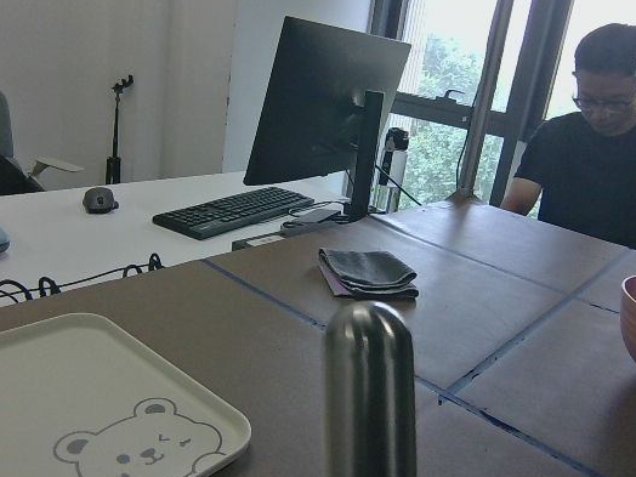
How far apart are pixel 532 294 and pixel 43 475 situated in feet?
2.265

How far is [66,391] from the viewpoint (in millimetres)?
491

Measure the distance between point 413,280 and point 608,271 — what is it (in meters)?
0.417

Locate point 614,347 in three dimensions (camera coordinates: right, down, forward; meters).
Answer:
(0.379, 0.140, 0.716)

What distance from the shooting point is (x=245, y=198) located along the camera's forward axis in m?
1.447

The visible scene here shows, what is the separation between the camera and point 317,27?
1036mm

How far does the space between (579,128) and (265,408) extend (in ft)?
4.502

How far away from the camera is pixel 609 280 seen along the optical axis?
961 millimetres

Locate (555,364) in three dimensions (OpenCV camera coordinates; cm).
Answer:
(27.4, 14.6, 65.1)

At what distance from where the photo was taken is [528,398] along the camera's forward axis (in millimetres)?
577

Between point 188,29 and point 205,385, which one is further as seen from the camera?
point 188,29

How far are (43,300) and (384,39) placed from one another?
3.108 feet

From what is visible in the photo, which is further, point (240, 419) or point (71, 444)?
point (240, 419)

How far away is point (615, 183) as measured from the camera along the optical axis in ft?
4.894

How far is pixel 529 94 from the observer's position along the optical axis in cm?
265.5

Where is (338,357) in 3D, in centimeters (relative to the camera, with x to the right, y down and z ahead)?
(0.4, 2.5, 11.8)

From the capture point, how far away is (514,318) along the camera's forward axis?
0.761 m

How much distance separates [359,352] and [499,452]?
436 mm

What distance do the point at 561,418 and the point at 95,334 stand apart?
18.59 inches

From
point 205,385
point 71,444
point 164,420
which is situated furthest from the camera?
point 205,385

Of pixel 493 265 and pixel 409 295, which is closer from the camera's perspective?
pixel 409 295

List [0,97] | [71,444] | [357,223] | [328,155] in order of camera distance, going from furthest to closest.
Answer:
[0,97]
[328,155]
[357,223]
[71,444]

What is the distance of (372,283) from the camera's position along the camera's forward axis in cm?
77.6
